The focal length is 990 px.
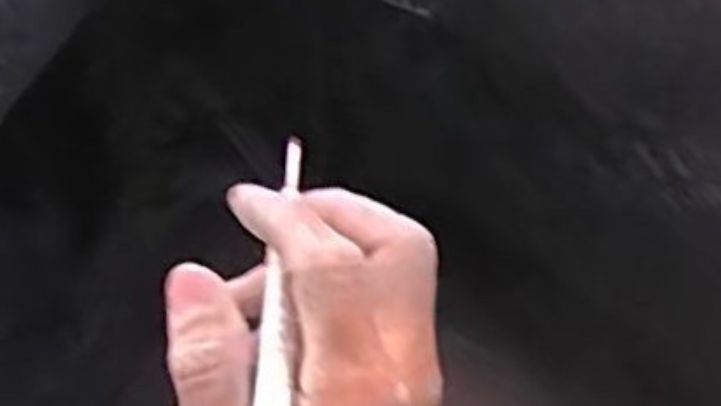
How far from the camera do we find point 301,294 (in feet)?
0.911

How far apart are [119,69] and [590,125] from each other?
0.429 m

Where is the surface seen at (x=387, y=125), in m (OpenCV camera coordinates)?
(0.024, -0.067, 0.866)

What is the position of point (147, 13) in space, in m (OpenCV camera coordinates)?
(-0.182, -0.162, 0.873)

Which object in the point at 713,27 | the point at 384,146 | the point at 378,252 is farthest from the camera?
the point at 384,146

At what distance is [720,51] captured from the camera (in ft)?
1.824

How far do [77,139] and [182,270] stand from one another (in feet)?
2.188

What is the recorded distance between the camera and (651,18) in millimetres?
546

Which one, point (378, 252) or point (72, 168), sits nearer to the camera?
point (378, 252)

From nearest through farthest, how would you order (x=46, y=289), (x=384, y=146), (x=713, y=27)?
1. (x=713, y=27)
2. (x=384, y=146)
3. (x=46, y=289)

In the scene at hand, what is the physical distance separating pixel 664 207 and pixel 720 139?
4.70 inches

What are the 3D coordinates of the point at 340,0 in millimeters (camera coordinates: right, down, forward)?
(-15, -155, 775)

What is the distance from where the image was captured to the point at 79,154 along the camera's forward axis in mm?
931

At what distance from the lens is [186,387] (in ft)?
0.932

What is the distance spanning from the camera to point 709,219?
73.9 centimetres

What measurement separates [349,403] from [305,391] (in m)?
0.015

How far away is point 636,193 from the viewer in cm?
76.4

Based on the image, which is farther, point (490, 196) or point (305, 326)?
point (490, 196)

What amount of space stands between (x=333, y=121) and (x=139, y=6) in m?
0.192

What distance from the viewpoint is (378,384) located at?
0.274 m

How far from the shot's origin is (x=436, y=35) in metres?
0.721

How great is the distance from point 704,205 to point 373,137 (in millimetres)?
300

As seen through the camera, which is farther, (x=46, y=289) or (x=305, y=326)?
(x=46, y=289)
